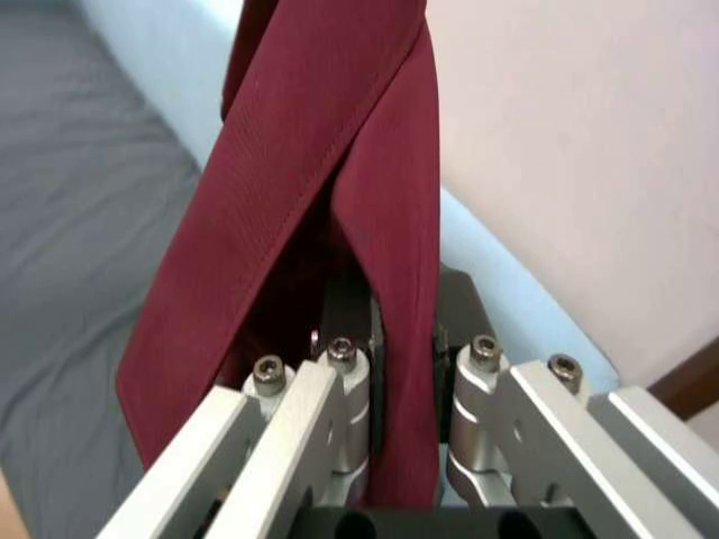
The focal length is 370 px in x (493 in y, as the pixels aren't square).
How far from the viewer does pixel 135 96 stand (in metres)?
1.231

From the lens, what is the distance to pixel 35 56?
3.809 feet

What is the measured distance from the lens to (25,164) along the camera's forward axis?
0.921 meters

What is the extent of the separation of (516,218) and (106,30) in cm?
144.0

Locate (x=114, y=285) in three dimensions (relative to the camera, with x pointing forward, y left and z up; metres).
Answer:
(0.827, 0.547, -0.022)

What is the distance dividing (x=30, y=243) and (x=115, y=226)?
0.533 feet

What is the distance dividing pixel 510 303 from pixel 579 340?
14.9cm

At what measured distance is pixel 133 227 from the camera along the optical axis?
0.928m

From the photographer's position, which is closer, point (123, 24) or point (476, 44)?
point (476, 44)

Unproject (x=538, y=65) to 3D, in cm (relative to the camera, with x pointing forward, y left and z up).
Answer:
(58.3, -28.9, 24.7)

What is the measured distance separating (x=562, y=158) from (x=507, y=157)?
0.089m

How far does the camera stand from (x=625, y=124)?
1.754 feet

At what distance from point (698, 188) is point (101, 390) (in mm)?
1021

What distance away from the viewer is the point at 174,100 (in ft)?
3.704

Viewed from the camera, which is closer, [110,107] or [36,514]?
[36,514]

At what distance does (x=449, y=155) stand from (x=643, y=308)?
1.241 feet

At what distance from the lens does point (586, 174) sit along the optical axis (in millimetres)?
586

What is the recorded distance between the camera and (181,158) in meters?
1.147

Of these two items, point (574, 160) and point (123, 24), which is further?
point (123, 24)

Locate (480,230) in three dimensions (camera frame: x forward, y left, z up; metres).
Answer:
(0.729, -0.245, 0.062)

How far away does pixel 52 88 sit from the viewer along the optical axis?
1104mm
